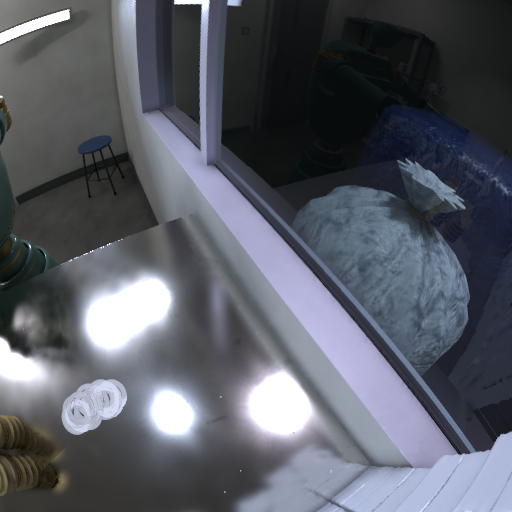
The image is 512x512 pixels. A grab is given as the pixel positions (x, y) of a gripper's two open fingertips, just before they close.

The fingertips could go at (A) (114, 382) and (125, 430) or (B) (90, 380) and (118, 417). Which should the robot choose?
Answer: B

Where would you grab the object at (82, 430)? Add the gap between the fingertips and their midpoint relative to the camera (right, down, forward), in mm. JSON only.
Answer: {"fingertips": [[92, 380], [112, 422]], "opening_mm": 87, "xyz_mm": [-270, 253, 336]}

